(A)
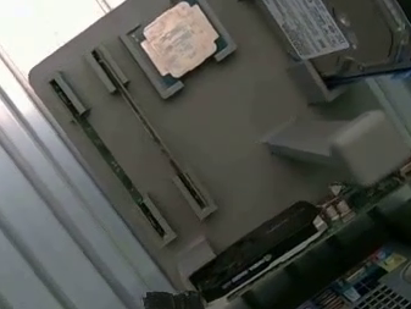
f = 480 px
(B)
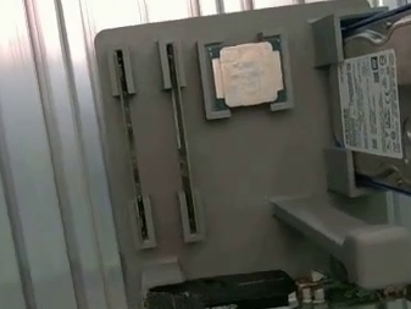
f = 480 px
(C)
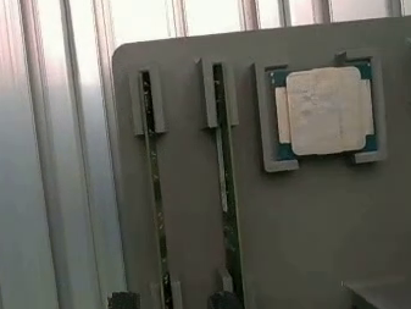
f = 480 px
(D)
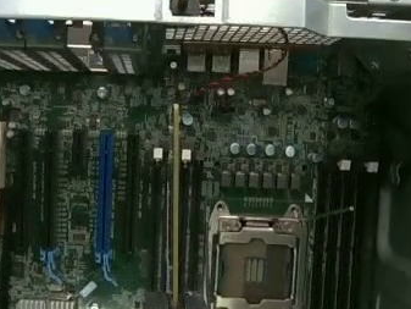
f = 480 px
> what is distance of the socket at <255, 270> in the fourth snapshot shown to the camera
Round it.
37 centimeters
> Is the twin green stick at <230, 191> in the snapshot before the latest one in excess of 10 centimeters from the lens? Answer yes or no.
yes
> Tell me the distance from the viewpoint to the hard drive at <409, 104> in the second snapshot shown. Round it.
27 centimeters
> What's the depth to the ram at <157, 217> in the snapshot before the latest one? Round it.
25 centimeters
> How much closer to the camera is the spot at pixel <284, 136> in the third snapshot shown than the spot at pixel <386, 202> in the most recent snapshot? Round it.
13 centimeters
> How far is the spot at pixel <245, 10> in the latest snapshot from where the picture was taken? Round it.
22 centimeters
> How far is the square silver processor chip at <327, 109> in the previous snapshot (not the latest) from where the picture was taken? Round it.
25 centimeters
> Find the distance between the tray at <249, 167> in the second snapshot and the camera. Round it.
37 centimeters
